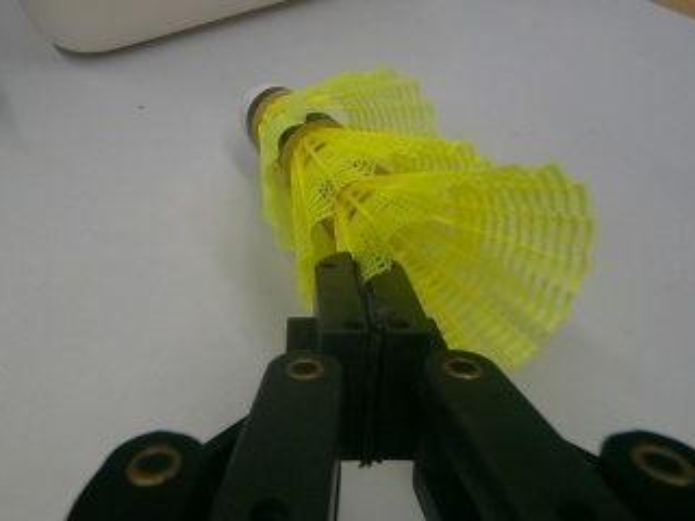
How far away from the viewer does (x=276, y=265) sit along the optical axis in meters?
0.165

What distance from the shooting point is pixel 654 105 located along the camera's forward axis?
23.2 cm

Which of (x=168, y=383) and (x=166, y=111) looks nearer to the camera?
(x=168, y=383)

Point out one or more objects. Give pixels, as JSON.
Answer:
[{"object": "yellow mesh", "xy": [461, 229]}]

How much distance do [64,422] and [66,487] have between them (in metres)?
0.018

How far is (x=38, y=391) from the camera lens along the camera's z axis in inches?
5.24

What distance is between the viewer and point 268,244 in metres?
0.171

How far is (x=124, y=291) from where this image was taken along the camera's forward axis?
156mm

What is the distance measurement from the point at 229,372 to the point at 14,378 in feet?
0.215

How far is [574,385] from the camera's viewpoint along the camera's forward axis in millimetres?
143

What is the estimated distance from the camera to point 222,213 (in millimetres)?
180

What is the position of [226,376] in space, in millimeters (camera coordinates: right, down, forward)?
(-36, 35, 140)

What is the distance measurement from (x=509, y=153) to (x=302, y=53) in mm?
122

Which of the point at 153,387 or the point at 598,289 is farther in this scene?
the point at 598,289

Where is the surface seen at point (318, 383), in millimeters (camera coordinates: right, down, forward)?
(-4, 18, 69)

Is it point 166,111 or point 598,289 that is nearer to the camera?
point 598,289

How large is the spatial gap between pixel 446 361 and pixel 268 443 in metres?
0.032

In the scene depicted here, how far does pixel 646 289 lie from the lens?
0.545ft
